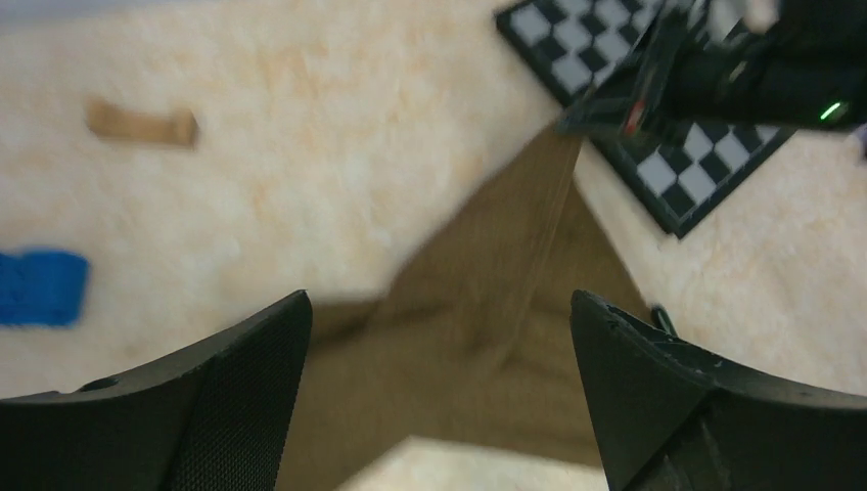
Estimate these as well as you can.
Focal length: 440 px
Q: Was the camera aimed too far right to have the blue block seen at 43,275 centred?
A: Yes
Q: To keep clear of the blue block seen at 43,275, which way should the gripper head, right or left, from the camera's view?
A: Right
